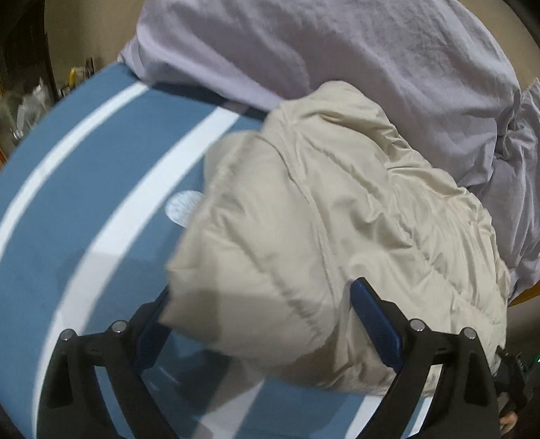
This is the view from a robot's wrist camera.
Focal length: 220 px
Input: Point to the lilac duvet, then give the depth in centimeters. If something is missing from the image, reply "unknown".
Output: (339, 48), 15.5 cm
